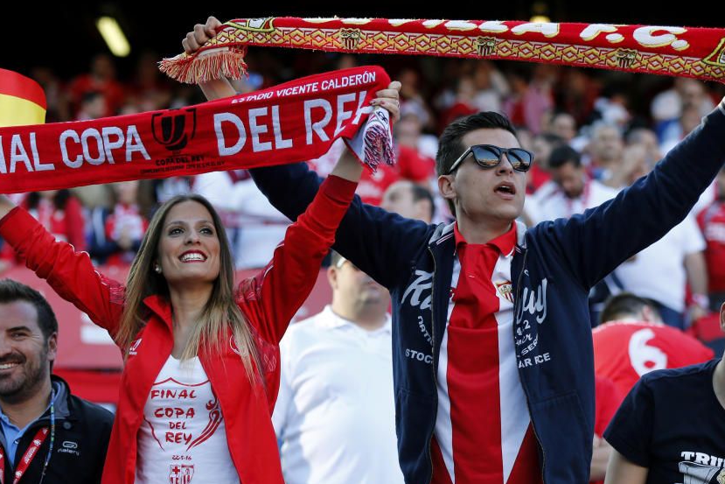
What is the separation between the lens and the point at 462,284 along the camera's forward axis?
6.82m

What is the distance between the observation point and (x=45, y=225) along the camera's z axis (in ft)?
52.9

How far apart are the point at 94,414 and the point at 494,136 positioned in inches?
85.2

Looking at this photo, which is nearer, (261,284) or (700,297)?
(261,284)

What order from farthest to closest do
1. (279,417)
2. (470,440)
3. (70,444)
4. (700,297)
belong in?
(700,297), (279,417), (70,444), (470,440)

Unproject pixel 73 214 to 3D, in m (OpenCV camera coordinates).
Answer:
(-2.14, -0.20, 16.47)

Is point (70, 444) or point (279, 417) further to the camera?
point (279, 417)

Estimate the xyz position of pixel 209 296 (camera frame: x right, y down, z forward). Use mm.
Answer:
(-532, 189, 7714)

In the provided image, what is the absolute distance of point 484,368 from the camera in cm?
670

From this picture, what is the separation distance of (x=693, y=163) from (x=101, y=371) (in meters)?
7.96

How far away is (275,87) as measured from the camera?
294 inches

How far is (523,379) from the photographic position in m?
6.55

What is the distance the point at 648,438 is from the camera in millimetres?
6607

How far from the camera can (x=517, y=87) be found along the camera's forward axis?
26248 mm

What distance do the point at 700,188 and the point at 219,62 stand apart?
1779mm

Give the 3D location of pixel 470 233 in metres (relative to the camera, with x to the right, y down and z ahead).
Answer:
(0.34, -0.03, 7.09)

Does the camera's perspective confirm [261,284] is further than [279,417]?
No

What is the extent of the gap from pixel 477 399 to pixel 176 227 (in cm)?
163

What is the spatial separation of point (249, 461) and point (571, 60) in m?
1.70

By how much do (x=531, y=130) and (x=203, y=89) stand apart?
17.1 meters

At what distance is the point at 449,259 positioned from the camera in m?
6.96

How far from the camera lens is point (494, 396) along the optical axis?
6615mm

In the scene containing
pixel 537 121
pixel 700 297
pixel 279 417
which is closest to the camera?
pixel 279 417
